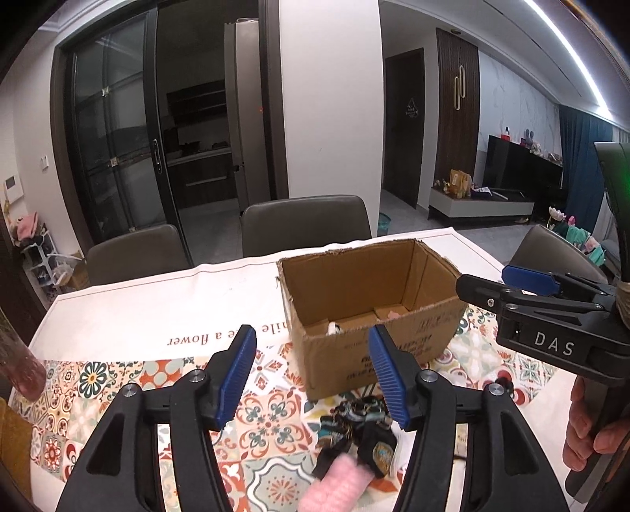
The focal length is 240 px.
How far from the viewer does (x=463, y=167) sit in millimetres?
2274

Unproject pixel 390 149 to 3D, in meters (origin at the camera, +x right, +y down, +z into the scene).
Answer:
(1.148, -1.746, 3.127)

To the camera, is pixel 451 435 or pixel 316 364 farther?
pixel 316 364

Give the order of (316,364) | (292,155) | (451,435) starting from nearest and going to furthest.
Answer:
1. (451,435)
2. (316,364)
3. (292,155)

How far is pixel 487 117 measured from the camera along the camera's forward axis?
1.94 meters

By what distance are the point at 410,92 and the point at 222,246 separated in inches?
114.03

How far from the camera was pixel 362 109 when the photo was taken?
115.4 cm

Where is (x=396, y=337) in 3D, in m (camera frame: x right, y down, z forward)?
(0.096, 0.079, 0.257)

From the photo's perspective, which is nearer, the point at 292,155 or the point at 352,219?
the point at 352,219

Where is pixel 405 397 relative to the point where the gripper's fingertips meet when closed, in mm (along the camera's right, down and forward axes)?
(32, 9, -61)

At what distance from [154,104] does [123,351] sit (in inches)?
53.01

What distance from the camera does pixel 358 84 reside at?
3.478 feet

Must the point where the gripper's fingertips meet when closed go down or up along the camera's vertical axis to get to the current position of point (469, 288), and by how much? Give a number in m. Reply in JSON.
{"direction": "up", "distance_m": 0.021}

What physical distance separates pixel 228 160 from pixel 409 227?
241.9 cm

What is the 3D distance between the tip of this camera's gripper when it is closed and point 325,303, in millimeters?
270

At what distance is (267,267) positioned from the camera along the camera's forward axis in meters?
0.59

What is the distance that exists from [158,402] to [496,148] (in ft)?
11.27

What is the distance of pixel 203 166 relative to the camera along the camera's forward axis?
282.6 centimetres

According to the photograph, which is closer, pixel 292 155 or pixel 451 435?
pixel 451 435

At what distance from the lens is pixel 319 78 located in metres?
1.01

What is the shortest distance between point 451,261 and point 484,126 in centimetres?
280.8

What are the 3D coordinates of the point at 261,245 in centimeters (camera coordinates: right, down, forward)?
(-14.2, -6.1, 66.6)

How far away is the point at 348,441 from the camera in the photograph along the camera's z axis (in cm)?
22.6

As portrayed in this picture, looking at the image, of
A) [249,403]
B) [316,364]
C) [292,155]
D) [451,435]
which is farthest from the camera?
[292,155]

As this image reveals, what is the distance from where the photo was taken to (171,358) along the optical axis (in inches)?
14.31

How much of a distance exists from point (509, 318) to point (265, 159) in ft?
4.88

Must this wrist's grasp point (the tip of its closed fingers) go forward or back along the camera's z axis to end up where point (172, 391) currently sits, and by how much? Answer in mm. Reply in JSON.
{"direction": "back", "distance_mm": 68}
